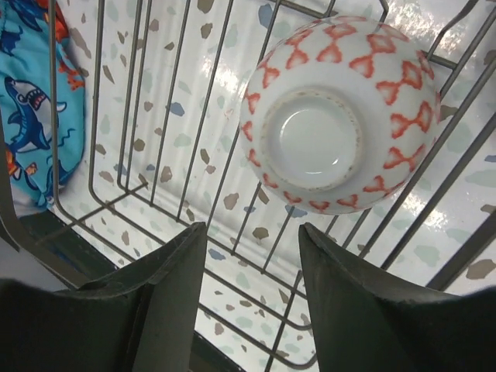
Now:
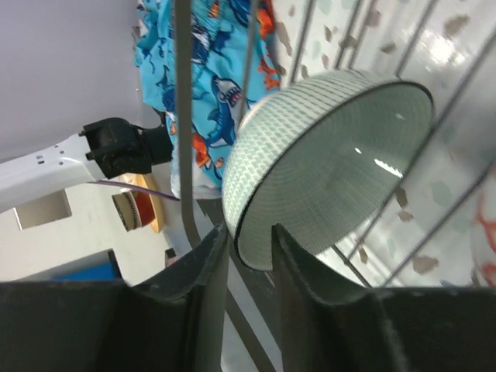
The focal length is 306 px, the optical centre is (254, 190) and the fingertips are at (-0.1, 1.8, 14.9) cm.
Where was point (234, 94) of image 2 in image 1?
[35, 96]
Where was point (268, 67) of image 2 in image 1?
[69, 69]
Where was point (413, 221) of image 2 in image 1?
[216, 171]
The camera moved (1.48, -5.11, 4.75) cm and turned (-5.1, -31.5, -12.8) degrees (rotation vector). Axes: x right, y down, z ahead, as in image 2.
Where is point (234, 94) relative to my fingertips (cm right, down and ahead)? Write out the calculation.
Same point in image 1: (35, 96)
Lens distortion: small
With the camera's turn undone = (35, 96) rotated by (5.1, 31.5, 12.8) degrees = (252, 62)
Shift in y = 62 - 94 = -32 px
Pixels from centre = 62 - 190 = -128 px
Depth = (focal length * move down - pixels from centre * move ahead) / shift = (306 * (-5.11) - (-128) * 4.75) / (-32) = (-1563.66 - (-608)) / (-32) = -955.66 / (-32) = 29.9 cm
Right of the camera = (x - centre x) * depth / focal length = (234 - 254) * 29.9 / 306 = -2.0 cm
Down from the camera = (y - centre y) * depth / focal length = (94 - 190) * 29.9 / 306 = -9.4 cm
Offset = (right, down, depth) - fingertips = (-2.0, -9.4, 29.9) - (-0.1, 1.8, 14.9) = (-1.9, -11.2, 15.0) cm
Between the fingers? no
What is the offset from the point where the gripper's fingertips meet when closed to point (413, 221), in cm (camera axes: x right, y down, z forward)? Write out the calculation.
Same point in image 1: (216, 171)
Lens distortion: small
With the camera's turn undone = (216, 171) rotated by (5.1, 31.5, 12.8) degrees = (402, 152)
Shift in y = 152 - 221 = -69 px
Pixels from centre = 152 - 190 = -38 px
Depth = (focal length * move down - pixels from centre * move ahead) / shift = (306 * (-5.11) - (-38) * 4.75) / (-69) = (-1563.66 - (-180.5)) / (-69) = -1383.16 / (-69) = 20.0 cm
Right of the camera = (x - centre x) * depth / focal length = (413 - 254) * 20.0 / 306 = 10.4 cm
Down from the camera = (y - centre y) * depth / focal length = (221 - 190) * 20.0 / 306 = 2.0 cm
Offset = (right, down, depth) - fingertips = (10.4, 2.0, 20.0) - (-0.1, 1.8, 14.9) = (10.5, 0.2, 5.1) cm
Between the fingers? no
